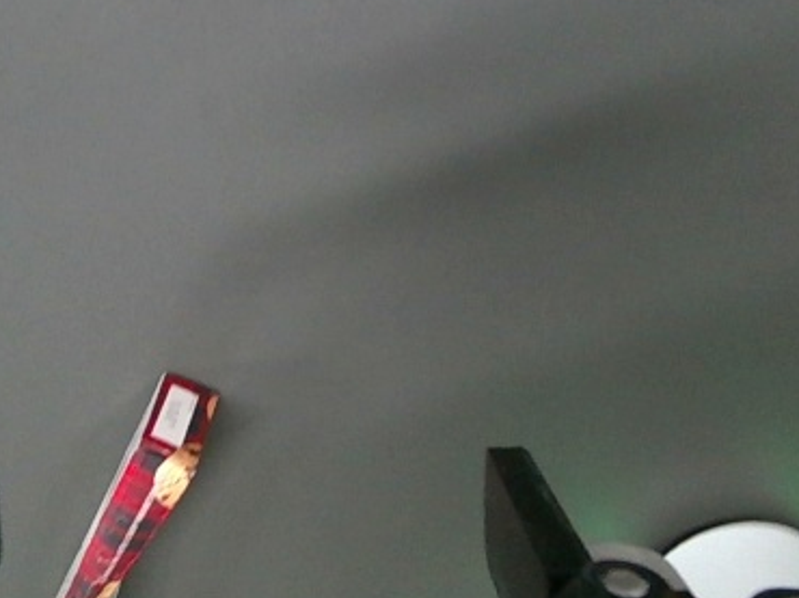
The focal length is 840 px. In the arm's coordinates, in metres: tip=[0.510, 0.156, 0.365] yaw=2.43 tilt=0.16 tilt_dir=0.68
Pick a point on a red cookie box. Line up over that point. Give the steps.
Red cookie box: pixel (132, 525)
Going straight down, the gripper lands at: (288, 79)
Error right in the picture ≈ -0.097 m
Error up in the picture ≈ -0.262 m
Picture right, in the arm's axes = (cos(yaw), sin(yaw)) = (cos(2.43), sin(2.43)) = (-0.757, 0.653)
Picture up, in the arm's axes = (-sin(yaw), cos(yaw)) = (-0.653, -0.757)
Move = error right * picture right + error up * picture up = -0.097 * (-0.757, 0.653) + (-0.262) * (-0.653, -0.757) = (0.245, 0.135) m
Target = tip + move = (0.510, 0.156) + (0.245, 0.135) = (0.755, 0.291) m
Length of the move = sqrt(0.245^2 + 0.135^2) = 0.280 m
Lined up already (within 0.02 m)? 0.280 >= 0.02, so no
